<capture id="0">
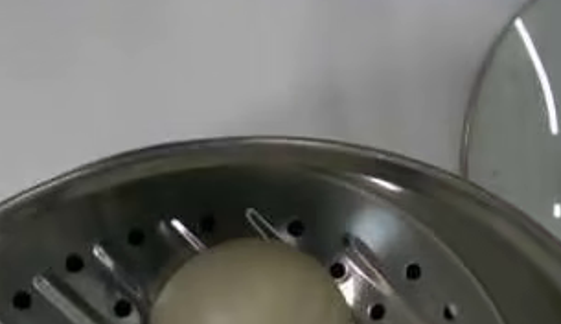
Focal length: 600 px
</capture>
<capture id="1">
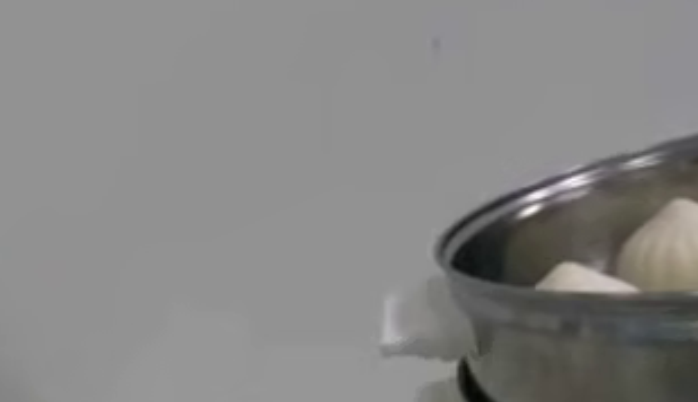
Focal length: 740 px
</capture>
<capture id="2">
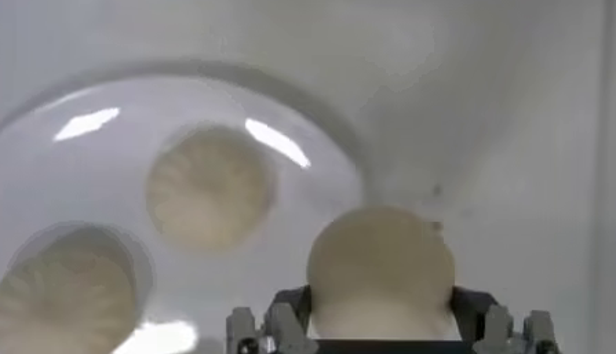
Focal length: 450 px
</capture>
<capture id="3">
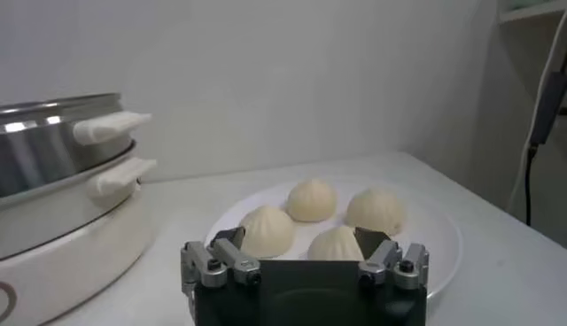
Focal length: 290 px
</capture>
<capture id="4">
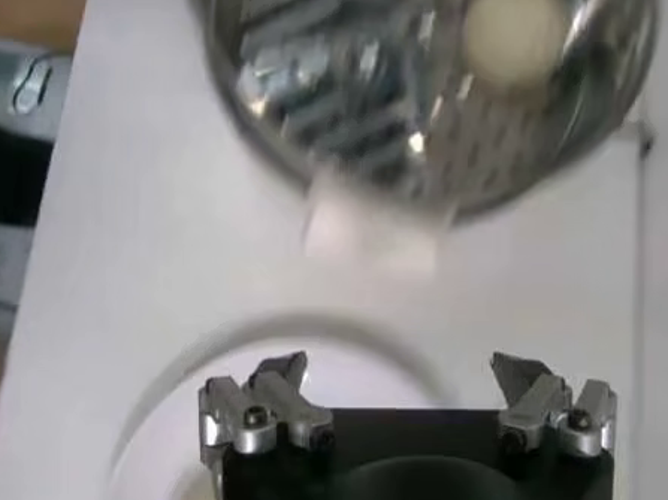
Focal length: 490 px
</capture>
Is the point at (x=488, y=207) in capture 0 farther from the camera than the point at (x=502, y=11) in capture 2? No.
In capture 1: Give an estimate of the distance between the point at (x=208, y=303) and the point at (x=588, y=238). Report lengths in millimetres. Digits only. 353
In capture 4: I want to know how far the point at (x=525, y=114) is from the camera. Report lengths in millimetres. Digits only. 352
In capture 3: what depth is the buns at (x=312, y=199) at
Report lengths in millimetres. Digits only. 431
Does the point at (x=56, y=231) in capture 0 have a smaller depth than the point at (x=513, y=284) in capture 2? Yes.
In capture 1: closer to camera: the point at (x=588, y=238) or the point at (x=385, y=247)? point at (x=588, y=238)
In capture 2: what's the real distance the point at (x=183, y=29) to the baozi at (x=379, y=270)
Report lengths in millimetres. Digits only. 274
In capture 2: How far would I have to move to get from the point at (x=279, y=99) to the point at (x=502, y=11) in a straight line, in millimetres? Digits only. 239
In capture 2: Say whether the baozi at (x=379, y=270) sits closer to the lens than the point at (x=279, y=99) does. Yes.
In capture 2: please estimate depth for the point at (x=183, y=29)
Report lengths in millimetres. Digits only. 388
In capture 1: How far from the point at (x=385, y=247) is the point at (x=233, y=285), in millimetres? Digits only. 144
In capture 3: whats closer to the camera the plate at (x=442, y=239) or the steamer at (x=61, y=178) steamer
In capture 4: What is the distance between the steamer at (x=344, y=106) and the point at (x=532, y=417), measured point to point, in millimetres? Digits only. 257
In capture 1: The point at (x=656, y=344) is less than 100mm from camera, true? No.
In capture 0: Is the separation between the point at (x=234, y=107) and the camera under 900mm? Yes.
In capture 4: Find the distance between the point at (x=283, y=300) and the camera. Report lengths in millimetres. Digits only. 465
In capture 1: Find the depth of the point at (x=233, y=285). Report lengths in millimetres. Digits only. 691
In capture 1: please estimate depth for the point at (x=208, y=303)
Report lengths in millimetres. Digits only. 693
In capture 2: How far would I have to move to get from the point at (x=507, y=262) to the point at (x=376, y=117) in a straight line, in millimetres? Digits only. 184
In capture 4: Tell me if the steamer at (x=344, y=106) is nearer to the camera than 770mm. Yes.
